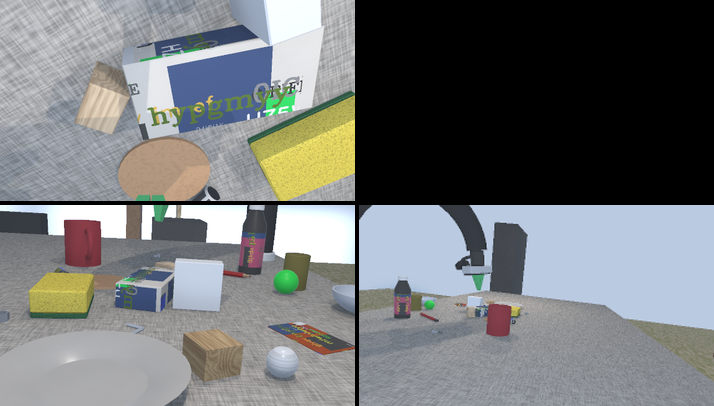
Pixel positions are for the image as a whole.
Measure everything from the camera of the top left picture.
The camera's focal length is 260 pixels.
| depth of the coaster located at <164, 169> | 25.2 centimeters |
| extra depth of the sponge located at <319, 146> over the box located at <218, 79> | 4.3 centimeters |
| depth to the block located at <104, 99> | 16.7 centimeters |
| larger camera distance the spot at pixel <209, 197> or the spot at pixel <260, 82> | the spot at pixel <209, 197> |
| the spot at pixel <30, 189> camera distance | 24.9 centimeters |
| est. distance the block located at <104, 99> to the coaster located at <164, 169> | 11.4 centimeters |
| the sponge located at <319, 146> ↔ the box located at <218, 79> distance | 11.2 centimeters |
